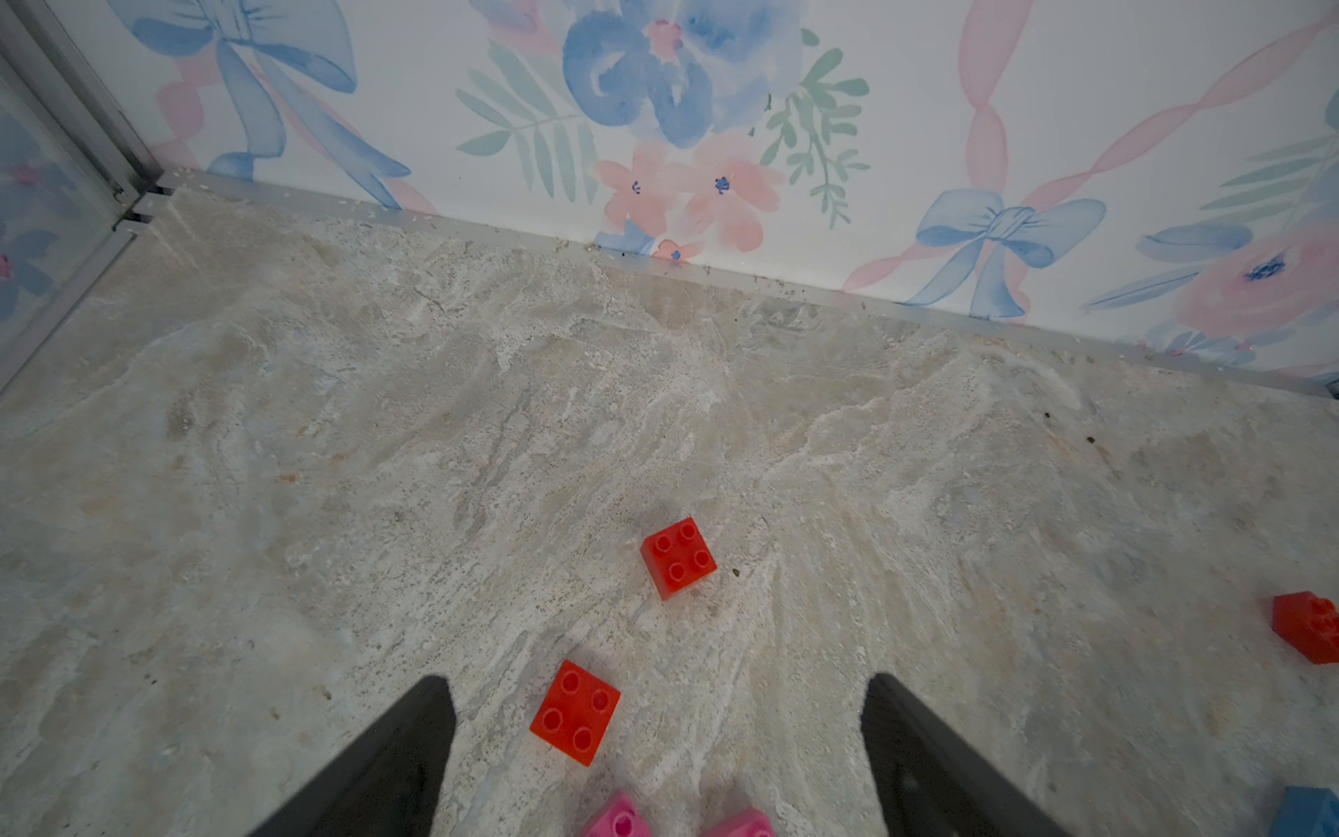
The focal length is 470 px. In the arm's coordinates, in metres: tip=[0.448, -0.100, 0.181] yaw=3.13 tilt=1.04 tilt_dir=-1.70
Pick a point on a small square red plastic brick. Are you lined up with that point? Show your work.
Small square red plastic brick: pixel (574, 716)
Where the gripper would land if it went straight down: (602, 718)
Gap right in the picture ≈ -0.013 m
Gap up in the picture ≈ 0.001 m
Picture right, in the arm's axes = (cos(yaw), sin(yaw)) = (cos(3.13), sin(3.13)) = (-1.000, 0.012)
Picture up, in the arm's axes = (-sin(yaw), cos(yaw)) = (-0.012, -1.000)
Move = gap right * picture right + gap up * picture up = -0.013 * (-1.000, 0.012) + 0.001 * (-0.012, -1.000) = (0.013, -0.001) m
New position = tip + move = (0.448, -0.100) + (0.013, -0.001) = (0.461, -0.101) m
Distance to move = sqrt(0.013^2 + (-0.001)^2) = 0.013 m
Lined up (within 0.02 m)? 0.013 < 0.02, so yes
